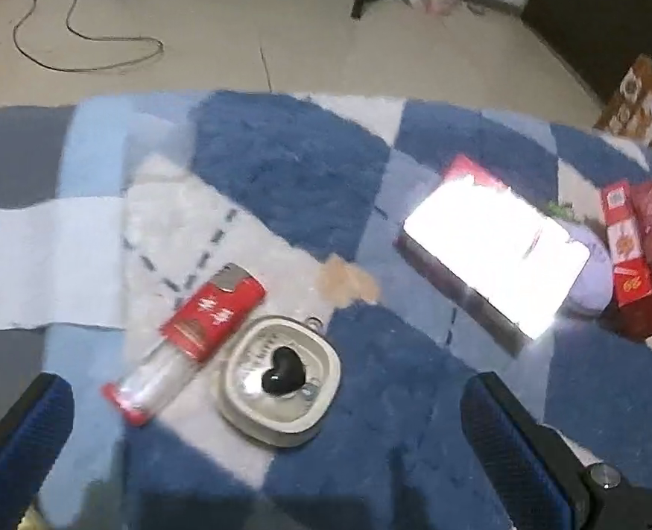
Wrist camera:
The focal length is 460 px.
Estimate the camera's range to the surface at (462, 95). Tell me briefly.
Answer:
135.7 cm or so.
Depth reading at the surface at (468, 16)? Tell me briefly.
Answer:
Looks like 179.0 cm.
Estimate the distance between the camera and the surface at (417, 333). Answer in a sentence.
Answer:
It's roughly 22.2 cm from the lens.
Which is the far one, the surface at (417, 202) or the surface at (33, 446)? Answer in a sentence.
Answer:
The surface at (417, 202), it's more distant.
